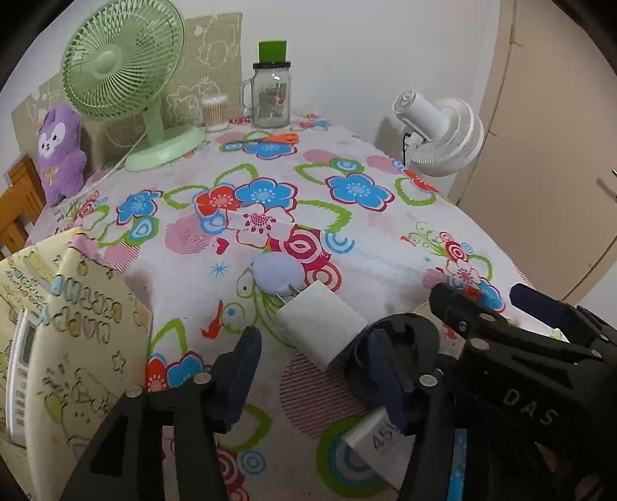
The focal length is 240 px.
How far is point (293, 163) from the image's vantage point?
12.72 inches

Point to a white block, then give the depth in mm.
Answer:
(322,323), 139 mm

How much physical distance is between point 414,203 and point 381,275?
13.1 centimetres

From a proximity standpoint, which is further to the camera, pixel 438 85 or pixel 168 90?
pixel 438 85

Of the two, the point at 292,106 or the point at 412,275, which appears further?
the point at 292,106

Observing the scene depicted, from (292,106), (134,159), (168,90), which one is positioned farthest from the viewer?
(292,106)

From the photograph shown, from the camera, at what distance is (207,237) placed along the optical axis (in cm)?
21.7

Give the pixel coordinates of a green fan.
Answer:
(125, 74)

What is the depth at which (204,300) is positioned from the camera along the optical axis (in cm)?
17.1

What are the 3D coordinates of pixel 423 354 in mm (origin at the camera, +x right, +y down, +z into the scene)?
(62, 55, 111)

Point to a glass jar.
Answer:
[270, 95]

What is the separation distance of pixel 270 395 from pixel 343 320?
0.066 meters

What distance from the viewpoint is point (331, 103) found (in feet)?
1.927

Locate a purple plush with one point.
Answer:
[60,152]

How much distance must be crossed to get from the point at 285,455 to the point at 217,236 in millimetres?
190

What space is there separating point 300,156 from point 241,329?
0.271 metres

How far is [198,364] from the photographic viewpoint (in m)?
0.137

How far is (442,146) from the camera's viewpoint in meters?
0.566

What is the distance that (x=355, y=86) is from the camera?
575 millimetres

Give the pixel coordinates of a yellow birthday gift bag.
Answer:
(62, 356)

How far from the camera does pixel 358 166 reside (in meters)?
0.329

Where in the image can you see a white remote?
(19, 372)

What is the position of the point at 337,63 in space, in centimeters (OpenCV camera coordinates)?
(7.4, -50.6, 50.1)
